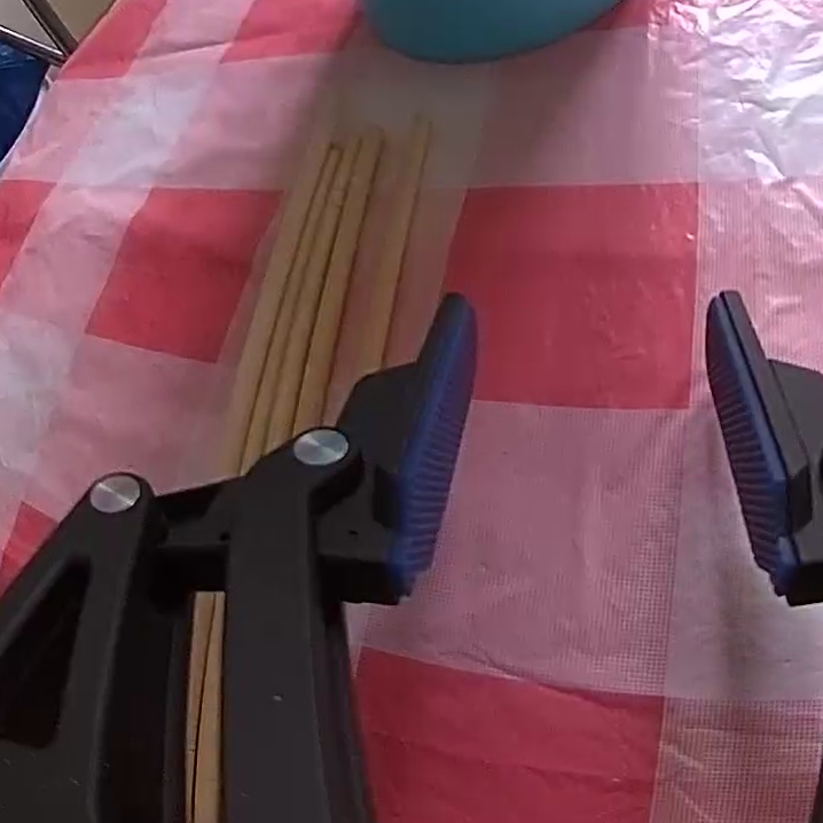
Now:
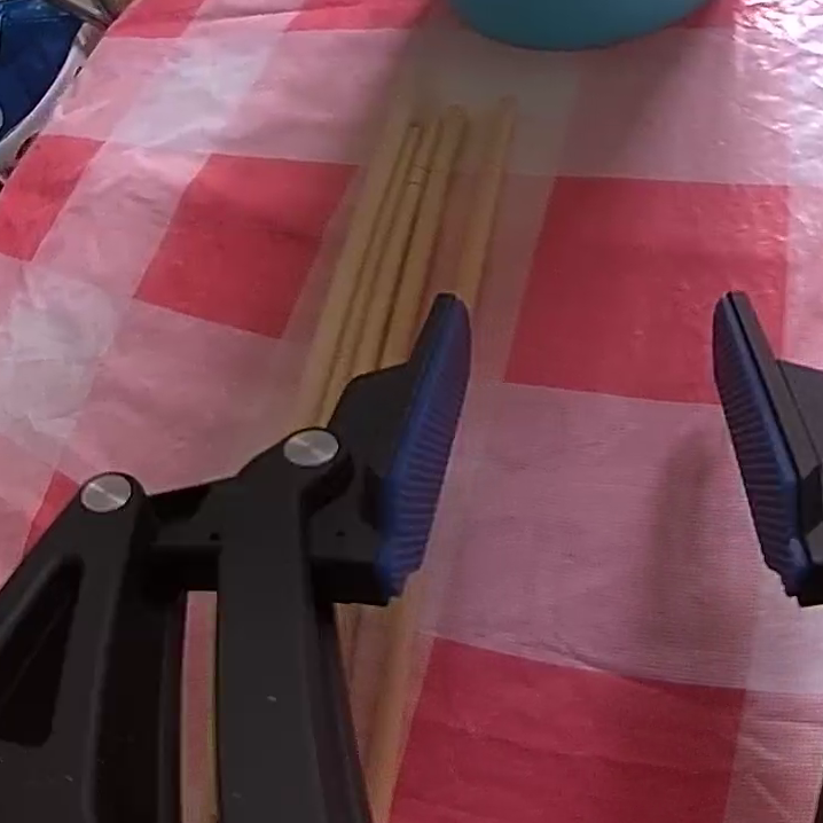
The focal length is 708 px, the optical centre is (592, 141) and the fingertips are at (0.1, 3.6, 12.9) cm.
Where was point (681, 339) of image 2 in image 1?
[590, 345]
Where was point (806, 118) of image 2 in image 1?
[718, 112]
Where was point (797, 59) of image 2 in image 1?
[709, 52]
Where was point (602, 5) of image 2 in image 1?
[510, 13]
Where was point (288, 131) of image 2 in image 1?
[222, 161]
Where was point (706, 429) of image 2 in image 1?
[619, 435]
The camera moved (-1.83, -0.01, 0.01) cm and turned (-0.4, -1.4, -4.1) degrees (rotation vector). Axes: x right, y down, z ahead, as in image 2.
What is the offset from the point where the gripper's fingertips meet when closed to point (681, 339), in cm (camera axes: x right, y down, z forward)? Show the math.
In image 1: (590, 345)
Lens distortion: small
Corrected for the turn = (590, 345) rotated by (0.4, 1.4, 4.1) degrees = (593, 340)
Disparity in x = 593 - 681 = -88 px
Pixels from centre = 593 - 592 = 1 px
Depth = (focal length · move right - pixels from centre · move ahead) / disparity = (708 · (-1.83) - 1 · 0.01) / (-88) = (-1295.64 - 0.01) / (-88) = -1295.65 / (-88) = 14.7 cm
Right of the camera ≈ 1.9 cm
Down from the camera ≈ 4.3 cm
From the fingertips = (right, down, depth) - fingertips = (1.9, 4.3, 14.7) - (0.1, 3.6, 12.9) = (1.8, 0.7, 1.8) cm
If I closed now, would that point be between the fingertips? no
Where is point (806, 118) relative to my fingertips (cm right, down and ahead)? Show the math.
In image 1: (718, 112)
Lens distortion: too large to triangulate
Estimated depth ≈ 17.2 cm
Right of the camera ≈ 5.4 cm
Down from the camera ≈ -0.6 cm
From the fingertips = (right, down, depth) - fingertips = (5.4, -0.6, 17.2) - (0.1, 3.6, 12.9) = (5.3, -4.2, 4.3) cm
If I closed now, would that point be between the fingertips? no
